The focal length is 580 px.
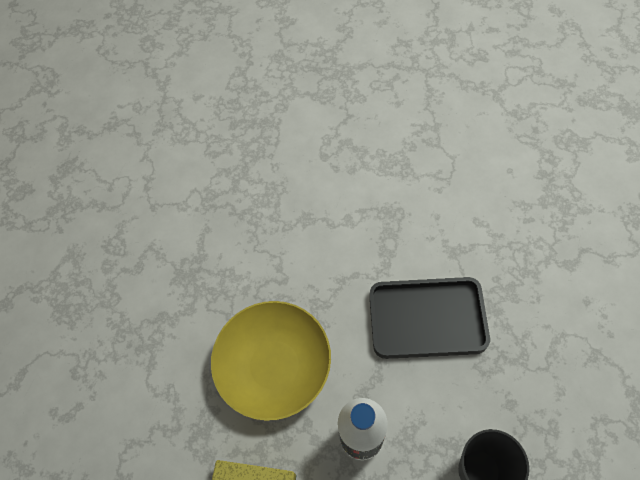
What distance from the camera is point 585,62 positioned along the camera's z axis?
1168 millimetres

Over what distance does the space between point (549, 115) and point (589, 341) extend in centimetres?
44.3

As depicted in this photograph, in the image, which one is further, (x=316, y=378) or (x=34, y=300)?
(x=34, y=300)

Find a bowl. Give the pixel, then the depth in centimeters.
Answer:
(271, 360), 93.2 centimeters

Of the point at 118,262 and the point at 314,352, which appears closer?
the point at 314,352

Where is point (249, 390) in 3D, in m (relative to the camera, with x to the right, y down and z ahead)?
(-0.110, 0.234, 0.909)

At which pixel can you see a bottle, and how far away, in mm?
[362,428], 699 mm

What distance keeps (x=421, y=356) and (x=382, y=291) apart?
0.408 feet

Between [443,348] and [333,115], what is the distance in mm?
504

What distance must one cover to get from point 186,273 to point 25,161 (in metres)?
0.420

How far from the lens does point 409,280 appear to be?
961 millimetres

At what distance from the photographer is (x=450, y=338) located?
36.72 inches

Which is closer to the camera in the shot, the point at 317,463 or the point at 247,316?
the point at 317,463

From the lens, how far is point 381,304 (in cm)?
96.4

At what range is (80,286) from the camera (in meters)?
1.012

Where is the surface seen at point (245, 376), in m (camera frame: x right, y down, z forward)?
(-0.118, 0.215, 0.922)

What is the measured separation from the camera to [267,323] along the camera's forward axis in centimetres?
94.7

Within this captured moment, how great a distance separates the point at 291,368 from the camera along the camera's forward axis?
924 mm

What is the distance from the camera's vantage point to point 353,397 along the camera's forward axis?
2.963 feet
